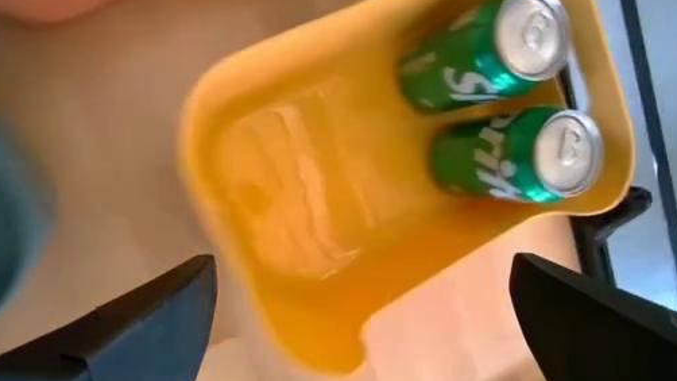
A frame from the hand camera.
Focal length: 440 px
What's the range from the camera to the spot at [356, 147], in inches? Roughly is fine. approximately 14 inches
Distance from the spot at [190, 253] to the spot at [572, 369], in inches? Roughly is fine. approximately 11 inches
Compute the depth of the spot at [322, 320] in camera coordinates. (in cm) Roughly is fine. approximately 31 centimeters
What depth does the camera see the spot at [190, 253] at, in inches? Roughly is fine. approximately 13 inches
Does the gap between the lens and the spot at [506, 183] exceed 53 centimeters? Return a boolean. false
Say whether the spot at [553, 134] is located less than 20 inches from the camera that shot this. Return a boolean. true
